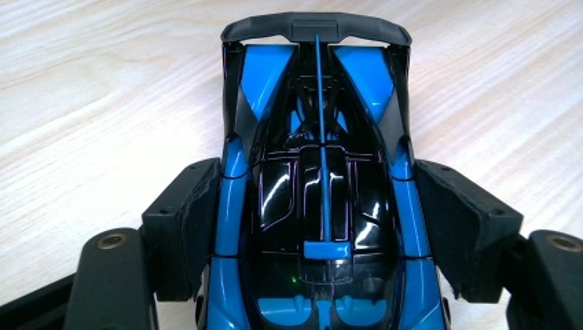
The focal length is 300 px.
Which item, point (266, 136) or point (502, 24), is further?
point (502, 24)

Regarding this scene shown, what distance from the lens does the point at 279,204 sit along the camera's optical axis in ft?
0.262

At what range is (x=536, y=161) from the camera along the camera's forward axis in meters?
0.125

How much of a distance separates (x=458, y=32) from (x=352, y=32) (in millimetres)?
90

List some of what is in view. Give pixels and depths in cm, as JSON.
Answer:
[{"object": "blue-and-black toy car", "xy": [319, 206], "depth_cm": 7.8}]

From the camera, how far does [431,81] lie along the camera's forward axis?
140mm

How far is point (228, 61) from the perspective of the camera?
9.5 centimetres

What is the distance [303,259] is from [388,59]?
66 millimetres

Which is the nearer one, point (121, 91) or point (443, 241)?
point (443, 241)

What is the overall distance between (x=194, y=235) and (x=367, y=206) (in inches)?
1.75

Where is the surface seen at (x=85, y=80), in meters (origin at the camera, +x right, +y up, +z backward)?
(-0.094, 0.039, -0.136)

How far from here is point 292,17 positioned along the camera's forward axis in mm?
99

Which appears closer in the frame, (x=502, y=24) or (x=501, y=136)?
(x=501, y=136)

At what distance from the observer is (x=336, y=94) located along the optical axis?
9.1 cm

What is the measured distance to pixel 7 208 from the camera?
4.46 inches

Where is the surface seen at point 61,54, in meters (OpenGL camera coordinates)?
(-0.108, 0.052, -0.138)

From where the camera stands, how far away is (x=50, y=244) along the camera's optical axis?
10.8cm

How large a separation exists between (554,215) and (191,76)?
163mm
